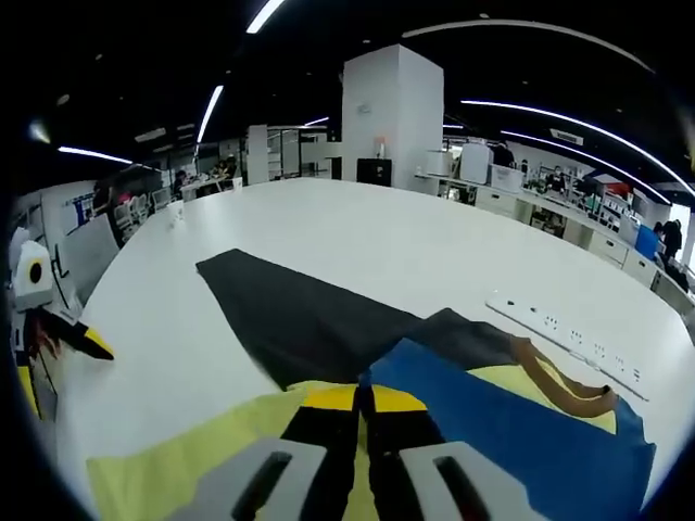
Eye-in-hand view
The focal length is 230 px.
<question>How much distance separates the camera from the white pillar at column 391, row 107, in cm? Just the number.</question>
<answer>195.9</answer>
<question>Work out whether the surface at column 200, row 168 or the garment at column 314, row 321 is the more distant one.</question>
<answer>surface at column 200, row 168</answer>
<question>Would you say the surface at column 418, row 393 sits under 6.2 cm away from the camera?</question>
<answer>no</answer>
<question>Camera-to-surface at column 428, row 344 range, in cm? Just the number.</question>
<answer>18.0</answer>
